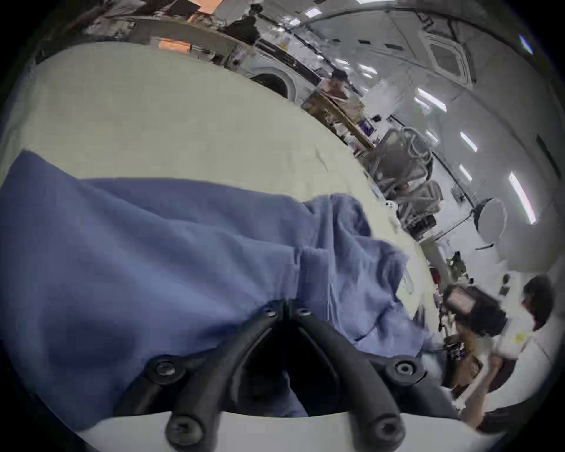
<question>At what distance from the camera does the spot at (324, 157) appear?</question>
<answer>40.1 cm.</answer>
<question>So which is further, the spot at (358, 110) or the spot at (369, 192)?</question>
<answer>The spot at (358, 110).</answer>
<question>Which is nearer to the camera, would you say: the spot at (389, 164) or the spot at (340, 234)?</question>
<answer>The spot at (340, 234).</answer>
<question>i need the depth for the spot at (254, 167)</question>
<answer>17.2 cm.</answer>
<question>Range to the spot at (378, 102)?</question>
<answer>439.0 cm.</answer>
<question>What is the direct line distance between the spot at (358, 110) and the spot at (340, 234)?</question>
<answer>161.9 cm.</answer>
